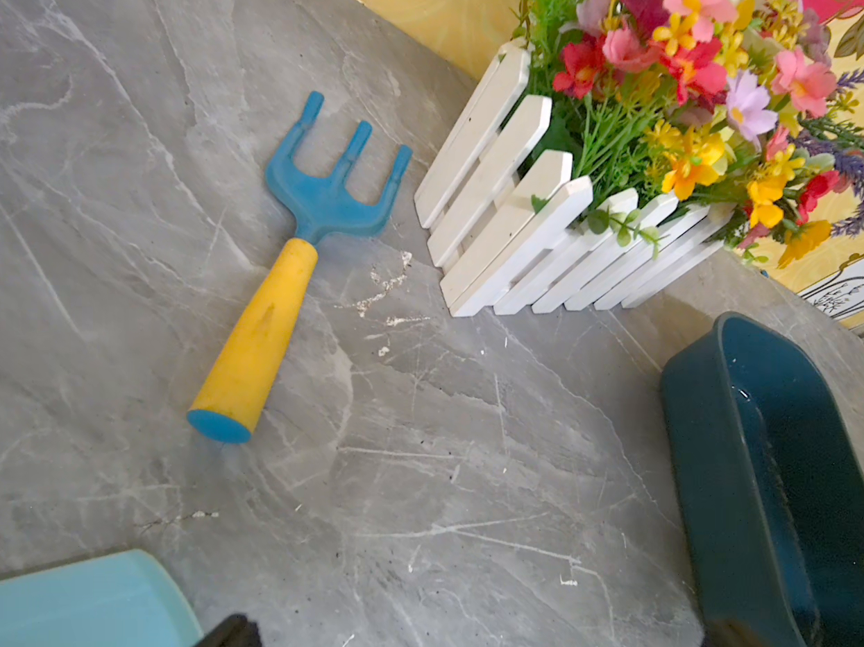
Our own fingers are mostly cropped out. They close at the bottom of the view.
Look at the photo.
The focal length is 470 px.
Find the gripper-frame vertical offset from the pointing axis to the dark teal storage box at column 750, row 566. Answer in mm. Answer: down 134mm
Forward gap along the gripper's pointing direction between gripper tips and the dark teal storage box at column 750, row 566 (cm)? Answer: 14.1cm
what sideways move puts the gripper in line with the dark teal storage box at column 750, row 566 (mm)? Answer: right 167mm
